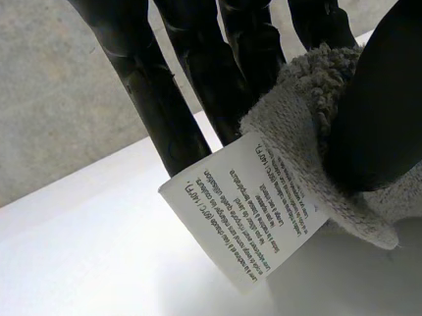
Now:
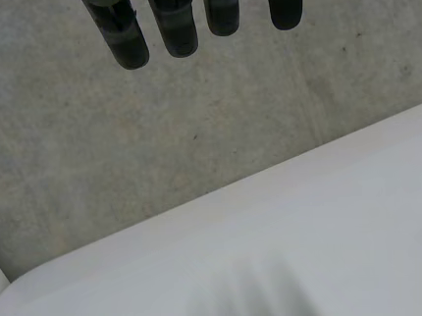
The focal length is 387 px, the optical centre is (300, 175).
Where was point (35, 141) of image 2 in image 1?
out of view
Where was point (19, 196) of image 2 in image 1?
out of view
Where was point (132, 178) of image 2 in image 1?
[70, 119]
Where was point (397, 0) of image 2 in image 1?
out of view
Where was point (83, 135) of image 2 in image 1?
[3, 72]
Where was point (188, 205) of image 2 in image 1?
[137, 145]
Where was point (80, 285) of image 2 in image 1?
[28, 233]
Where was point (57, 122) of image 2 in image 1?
out of view
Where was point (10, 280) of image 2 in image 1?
out of view
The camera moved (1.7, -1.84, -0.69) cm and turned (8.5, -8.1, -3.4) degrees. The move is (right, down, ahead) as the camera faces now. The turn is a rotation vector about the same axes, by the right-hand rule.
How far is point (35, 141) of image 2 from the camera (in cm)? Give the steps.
In image 1: out of view, so can't triangulate
Depth ≈ 59.3 cm
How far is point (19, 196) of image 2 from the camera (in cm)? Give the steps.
In image 1: out of view, so can't triangulate
Depth ≈ 60.1 cm
